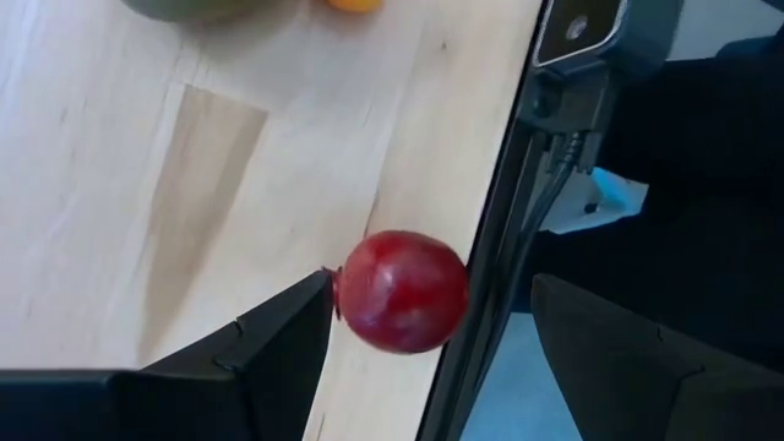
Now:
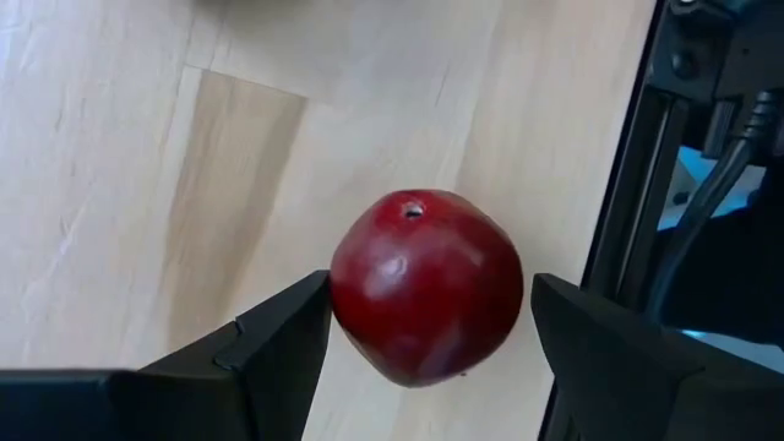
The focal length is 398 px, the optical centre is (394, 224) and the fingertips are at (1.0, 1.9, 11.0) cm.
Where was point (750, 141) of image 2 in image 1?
[568, 163]
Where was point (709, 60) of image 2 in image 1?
[555, 105]
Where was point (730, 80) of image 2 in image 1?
[560, 122]
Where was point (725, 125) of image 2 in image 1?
[557, 151]
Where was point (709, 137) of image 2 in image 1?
[549, 159]
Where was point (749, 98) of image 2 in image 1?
[568, 135]
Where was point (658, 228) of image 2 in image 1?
[521, 228]
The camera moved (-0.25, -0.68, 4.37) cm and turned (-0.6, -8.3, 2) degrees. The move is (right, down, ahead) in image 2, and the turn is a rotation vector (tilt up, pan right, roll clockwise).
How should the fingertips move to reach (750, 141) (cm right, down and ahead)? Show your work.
In image 1: (568, 163)
Lens distortion: small
Without the rotation = (568, 163) rotated by (0.6, 8.3, -2) degrees = (640, 146)
Shift in x = 640 - 750 = -110 px
Pixels from centre = 640 - 394 = 246 px
Depth = (focal length * move right - pixels from centre * move ahead) / shift = (398 * (-0.25) - 246 * 4.37) / (-110) = (-99.5 - 1075.02) / (-110) = -1174.52 / (-110) = 10.7 cm
Right of the camera = (x - centre x) * depth / focal length = (750 - 394) * 10.7 / 398 = 9.6 cm
Down from the camera = (y - centre y) * depth / focal length = (141 - 224) * 10.7 / 398 = -2.2 cm
From the fingertips = (right, down, depth) - fingertips = (9.6, -2.2, 10.7) - (1.0, 1.9, 11.0) = (8.6, -4.1, -0.3) cm
Between the fingers? no
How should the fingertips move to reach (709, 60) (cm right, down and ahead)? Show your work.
In image 1: (555, 105)
Lens distortion: small
Without the rotation = (555, 105) rotated by (0.6, 8.3, -2) degrees = (623, 84)
Shift in x = 623 - 709 = -86 px
Pixels from centre = 623 - 394 = 229 px
Depth = (focal length * move right - pixels from centre * move ahead) / shift = (398 * (-0.25) - 229 * 4.37) / (-86) = (-99.5 - 1000.73) / (-86) = -1100.23 / (-86) = 12.8 cm
Right of the camera ~ 10.3 cm
Down from the camera ~ -5.3 cm
From the fingertips = (right, down, depth) - fingertips = (10.3, -5.3, 12.8) - (1.0, 1.9, 11.0) = (9.3, -7.2, 1.8) cm
Between the fingers? no
